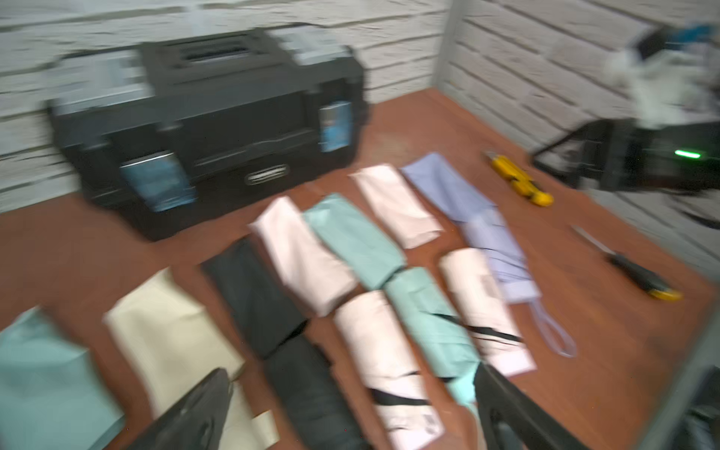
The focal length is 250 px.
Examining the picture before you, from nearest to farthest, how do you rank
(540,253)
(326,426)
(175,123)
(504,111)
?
(326,426) < (175,123) < (540,253) < (504,111)

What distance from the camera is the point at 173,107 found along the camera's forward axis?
28.7 cm

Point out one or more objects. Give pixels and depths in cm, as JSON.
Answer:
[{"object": "pink umbrella", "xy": [389, 370], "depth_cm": 27.4}]

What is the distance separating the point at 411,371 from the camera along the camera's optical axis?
0.27 meters

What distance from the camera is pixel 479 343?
32.3cm

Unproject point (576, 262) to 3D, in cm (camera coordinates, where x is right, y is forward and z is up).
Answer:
(36.9, 43.8, -6.0)

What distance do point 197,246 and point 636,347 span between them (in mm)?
648

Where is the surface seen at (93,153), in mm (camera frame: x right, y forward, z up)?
(-282, 262, 71)

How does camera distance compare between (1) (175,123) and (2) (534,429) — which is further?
(1) (175,123)

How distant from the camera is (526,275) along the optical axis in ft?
1.25

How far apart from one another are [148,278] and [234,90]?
26.8 cm

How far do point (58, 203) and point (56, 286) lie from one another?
0.535ft

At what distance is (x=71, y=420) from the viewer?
0.23m

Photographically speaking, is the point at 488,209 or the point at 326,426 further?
the point at 488,209

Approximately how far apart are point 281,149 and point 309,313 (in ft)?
0.75

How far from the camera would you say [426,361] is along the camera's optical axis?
315 mm

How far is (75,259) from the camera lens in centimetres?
35.3

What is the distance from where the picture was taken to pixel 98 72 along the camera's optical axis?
298 millimetres
